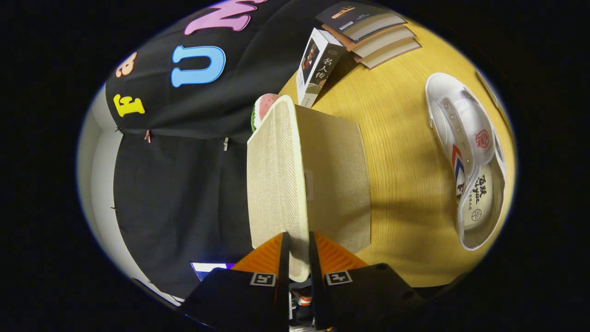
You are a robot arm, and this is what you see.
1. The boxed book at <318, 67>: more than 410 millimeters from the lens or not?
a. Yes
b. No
b.
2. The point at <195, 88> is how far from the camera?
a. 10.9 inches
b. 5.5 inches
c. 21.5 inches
c.
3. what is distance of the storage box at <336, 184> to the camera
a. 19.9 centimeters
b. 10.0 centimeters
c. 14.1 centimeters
a.
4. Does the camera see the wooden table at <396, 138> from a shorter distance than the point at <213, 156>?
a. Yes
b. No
a.
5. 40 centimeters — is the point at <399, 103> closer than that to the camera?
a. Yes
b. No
a.
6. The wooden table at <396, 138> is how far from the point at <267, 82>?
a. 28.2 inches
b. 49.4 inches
a.
